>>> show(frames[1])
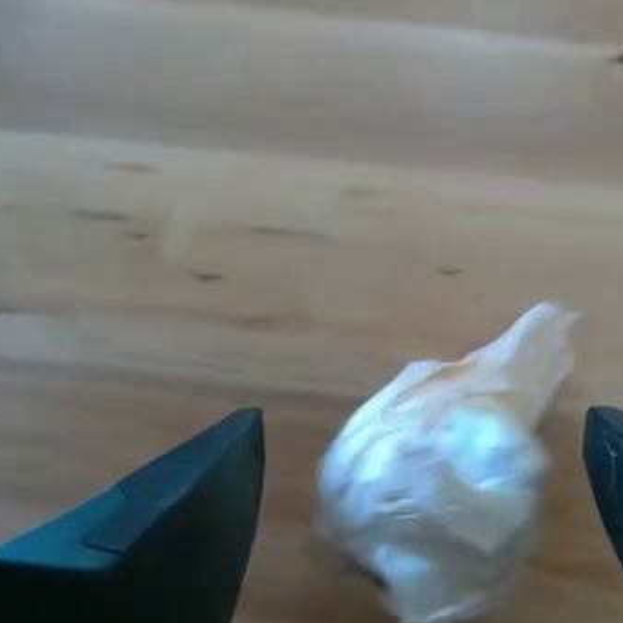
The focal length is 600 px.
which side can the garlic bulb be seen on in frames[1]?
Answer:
Right.
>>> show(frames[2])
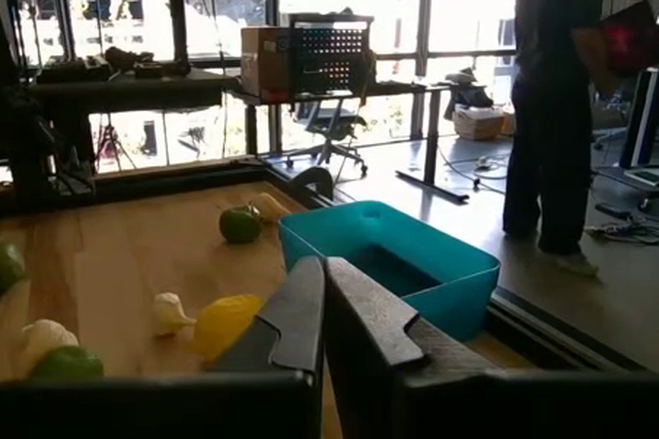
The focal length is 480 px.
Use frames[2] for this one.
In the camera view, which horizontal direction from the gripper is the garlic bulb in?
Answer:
Left.
